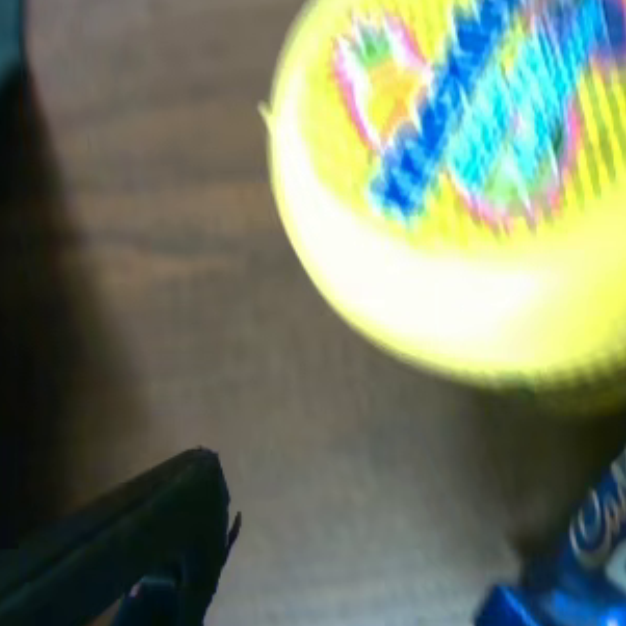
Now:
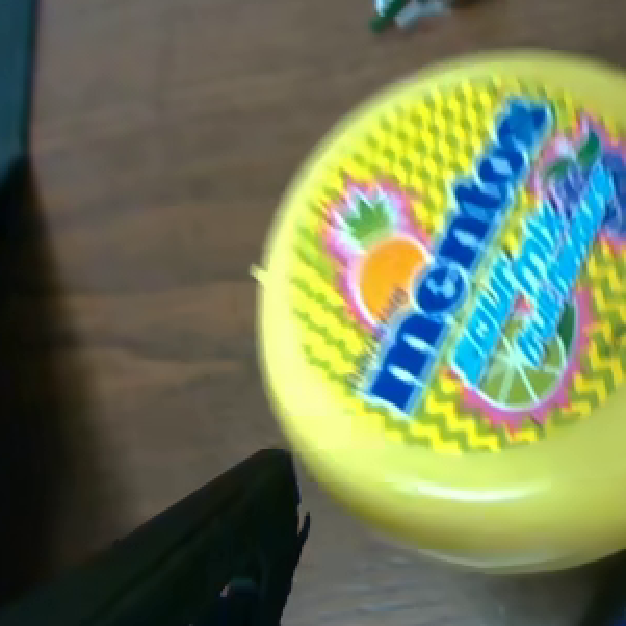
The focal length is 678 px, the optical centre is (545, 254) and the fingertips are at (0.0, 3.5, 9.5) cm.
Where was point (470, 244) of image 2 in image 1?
[468, 64]
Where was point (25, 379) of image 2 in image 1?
[33, 278]
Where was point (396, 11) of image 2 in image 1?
out of view
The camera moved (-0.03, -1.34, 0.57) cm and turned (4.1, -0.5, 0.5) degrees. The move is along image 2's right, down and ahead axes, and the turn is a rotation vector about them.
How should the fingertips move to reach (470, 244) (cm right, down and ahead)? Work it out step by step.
In image 1: (468, 64)
Lens distortion: small
With the camera's turn undone = (468, 64) rotated by (-4.1, 0.5, -0.5) degrees = (474, 116)
Parallax in y = 116 - 244 = -128 px
Pixels from centre = 116 - 254 = -138 px
Depth = (focal length × move down - pixels from centre × move ahead) / parallax = (678 × (-1.34) - (-138) × 0.57) / (-128) = (-908.52 - (-78.66)) / (-128) = -829.86 / (-128) = 6.5 cm
Right of the camera = (x - centre x) × depth / focal length = (470 - 545) × 6.5 / 678 = -0.7 cm
Down from the camera = (y - centre y) × depth / focal length = (244 - 254) × 6.5 / 678 = -0.1 cm
From the fingertips = (right, down, depth) - fingertips = (-0.7, -0.1, 6.5) - (0.0, 3.5, 9.5) = (-0.7, -3.6, -3.0) cm
If I closed now, would that point be between the fingertips? no
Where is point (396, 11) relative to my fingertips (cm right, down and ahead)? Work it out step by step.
In image 1: out of view, so can't triangulate
Estimated depth ≈ 18.3 cm
Right of the camera = (x - centre x) × depth / focal length = (396 - 545) × 18.3 / 678 = -4.0 cm
Down from the camera = (y - centre y) × depth / focal length = (11 - 254) × 18.3 / 678 = -6.6 cm
From the fingertips = (right, down, depth) - fingertips = (-4.0, -6.6, 18.3) - (0.0, 3.5, 9.5) = (-4.0, -10.1, 8.8) cm
If I closed now, would that point be between the fingertips? no
